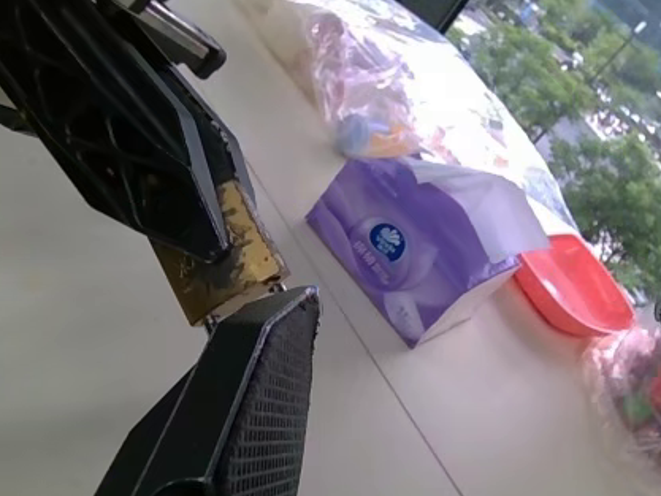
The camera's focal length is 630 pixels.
Taking depth into account, the padlock at (224,268) and the surface at (360,73) are 43.5 cm apart.
Relative to the camera, the surface at (290,427) sits at a depth of 8.2 cm.
The distance between the lens and the padlock at (224,268) is 13.1 cm.
The camera is separated from the surface at (322,80) by 52.9 cm.
